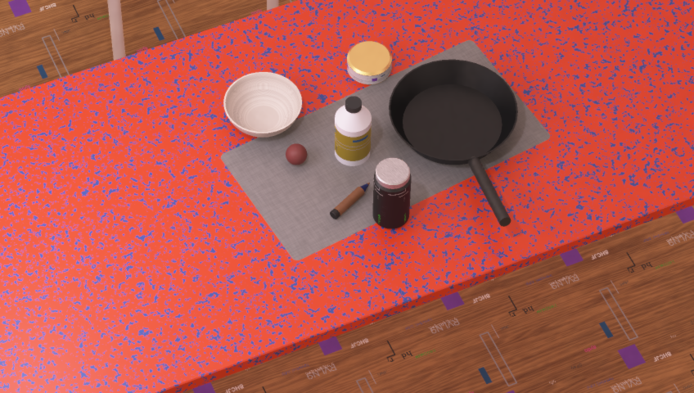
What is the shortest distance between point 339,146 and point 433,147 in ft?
0.60

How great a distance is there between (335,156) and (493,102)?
1.064ft

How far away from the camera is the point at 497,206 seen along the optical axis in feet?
14.42

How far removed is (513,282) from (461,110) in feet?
2.92

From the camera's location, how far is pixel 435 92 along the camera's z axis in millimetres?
4632

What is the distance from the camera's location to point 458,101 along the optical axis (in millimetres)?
4620

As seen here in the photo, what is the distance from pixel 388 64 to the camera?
463.2cm

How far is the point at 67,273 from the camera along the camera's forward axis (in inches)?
172.54

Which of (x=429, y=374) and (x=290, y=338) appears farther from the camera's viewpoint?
(x=429, y=374)

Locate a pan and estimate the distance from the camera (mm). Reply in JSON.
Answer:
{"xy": [456, 117], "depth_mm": 4597}

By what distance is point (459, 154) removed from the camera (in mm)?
4545

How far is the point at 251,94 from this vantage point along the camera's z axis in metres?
4.61

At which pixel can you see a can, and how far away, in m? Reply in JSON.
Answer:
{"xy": [369, 62], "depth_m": 4.633}

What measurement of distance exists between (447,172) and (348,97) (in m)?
0.24

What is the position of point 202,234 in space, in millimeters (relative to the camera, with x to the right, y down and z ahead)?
(-261, 69, 4436)

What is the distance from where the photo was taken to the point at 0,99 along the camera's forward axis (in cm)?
461.6

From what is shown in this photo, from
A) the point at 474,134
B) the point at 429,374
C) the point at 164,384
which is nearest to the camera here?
the point at 164,384

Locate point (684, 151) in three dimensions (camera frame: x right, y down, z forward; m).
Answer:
(0.627, -0.083, 4.559)

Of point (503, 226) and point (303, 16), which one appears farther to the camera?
point (303, 16)
